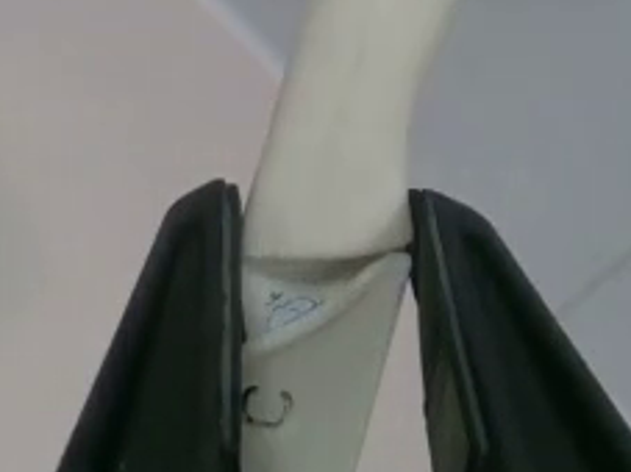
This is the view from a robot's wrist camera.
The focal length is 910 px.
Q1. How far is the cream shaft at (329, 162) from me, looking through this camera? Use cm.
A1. about 10.8 cm

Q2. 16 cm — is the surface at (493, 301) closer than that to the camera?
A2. yes

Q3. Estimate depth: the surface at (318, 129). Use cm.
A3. about 10.8 cm

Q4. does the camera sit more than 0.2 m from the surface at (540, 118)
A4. yes

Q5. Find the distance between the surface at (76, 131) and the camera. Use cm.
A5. about 53.6 cm

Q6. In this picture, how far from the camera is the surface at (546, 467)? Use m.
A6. about 0.082 m

